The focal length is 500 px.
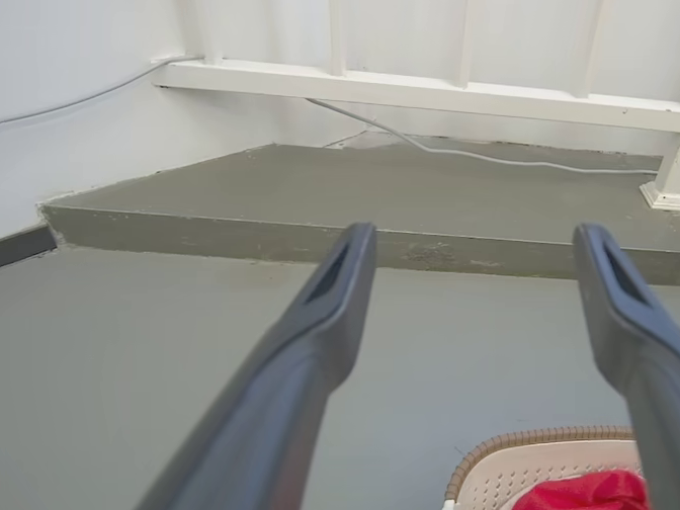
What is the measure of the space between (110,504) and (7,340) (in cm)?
30.3

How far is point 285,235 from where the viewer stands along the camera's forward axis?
2.638ft

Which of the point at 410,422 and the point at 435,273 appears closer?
the point at 410,422

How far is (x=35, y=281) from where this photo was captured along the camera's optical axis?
83.5 cm

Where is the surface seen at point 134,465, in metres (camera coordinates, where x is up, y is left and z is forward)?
(-0.225, 0.215, 0.606)

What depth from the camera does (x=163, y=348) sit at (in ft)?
2.374

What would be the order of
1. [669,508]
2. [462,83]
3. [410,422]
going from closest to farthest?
[669,508] → [410,422] → [462,83]

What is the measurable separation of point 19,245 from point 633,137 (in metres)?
1.118

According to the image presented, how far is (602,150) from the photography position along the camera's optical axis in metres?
0.954

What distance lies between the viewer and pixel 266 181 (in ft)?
2.907

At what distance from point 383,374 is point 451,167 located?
0.432 metres

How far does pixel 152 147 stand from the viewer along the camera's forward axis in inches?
34.55

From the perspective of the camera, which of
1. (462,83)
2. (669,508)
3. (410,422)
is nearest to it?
(669,508)

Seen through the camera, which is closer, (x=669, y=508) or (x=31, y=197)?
(x=669, y=508)

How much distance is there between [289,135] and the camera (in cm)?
99.2

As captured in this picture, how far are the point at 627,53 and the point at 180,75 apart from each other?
80.9 centimetres

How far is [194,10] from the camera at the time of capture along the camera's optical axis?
749 millimetres

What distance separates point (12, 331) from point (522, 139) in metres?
0.907

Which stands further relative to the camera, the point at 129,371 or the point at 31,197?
the point at 31,197

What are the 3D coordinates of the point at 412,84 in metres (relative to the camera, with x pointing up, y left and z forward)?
(0.268, -0.110, 0.749)

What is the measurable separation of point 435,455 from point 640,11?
2.794ft

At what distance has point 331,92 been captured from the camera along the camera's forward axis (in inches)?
30.46

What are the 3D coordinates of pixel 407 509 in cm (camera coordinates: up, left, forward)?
(-26.8, -7.2, 53.6)
